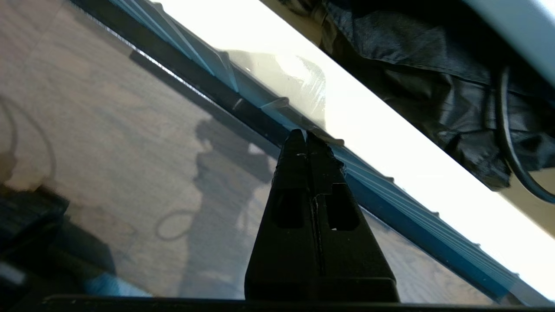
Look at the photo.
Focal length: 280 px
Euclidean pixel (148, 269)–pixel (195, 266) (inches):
3.3
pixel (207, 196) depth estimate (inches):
20.8
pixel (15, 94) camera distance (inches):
18.3
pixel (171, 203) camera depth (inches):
20.6
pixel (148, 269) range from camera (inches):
20.2
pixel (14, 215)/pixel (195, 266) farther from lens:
pixel (195, 266)
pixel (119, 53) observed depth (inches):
18.9
